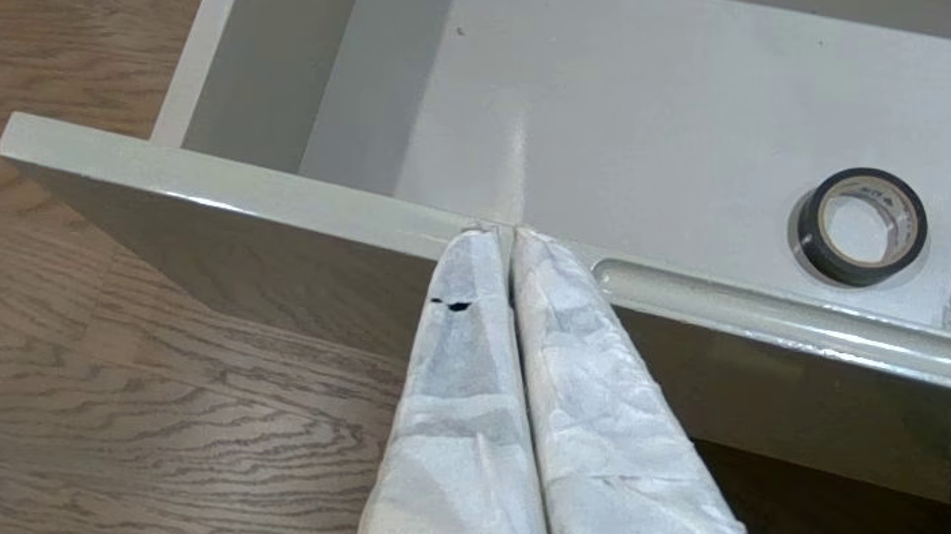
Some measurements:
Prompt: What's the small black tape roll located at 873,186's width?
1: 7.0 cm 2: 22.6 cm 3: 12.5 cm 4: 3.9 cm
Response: 1

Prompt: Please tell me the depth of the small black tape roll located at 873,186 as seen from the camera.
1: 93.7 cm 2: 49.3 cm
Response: 2

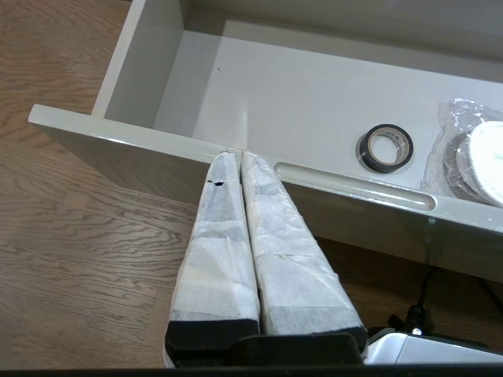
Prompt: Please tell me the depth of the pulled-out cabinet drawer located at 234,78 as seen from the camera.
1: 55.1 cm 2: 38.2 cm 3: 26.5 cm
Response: 1

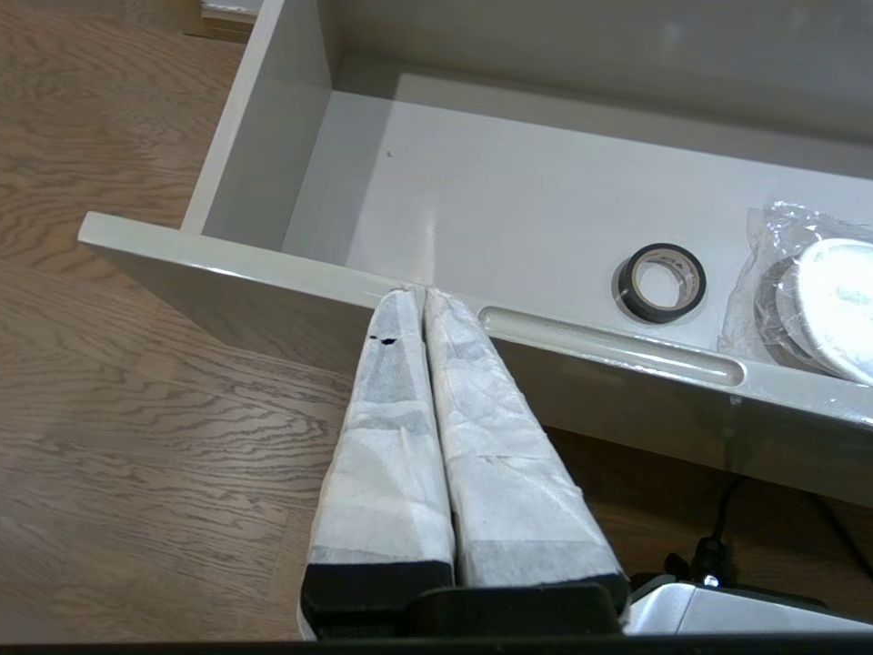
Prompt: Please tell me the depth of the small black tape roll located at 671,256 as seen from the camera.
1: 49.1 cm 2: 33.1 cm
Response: 1

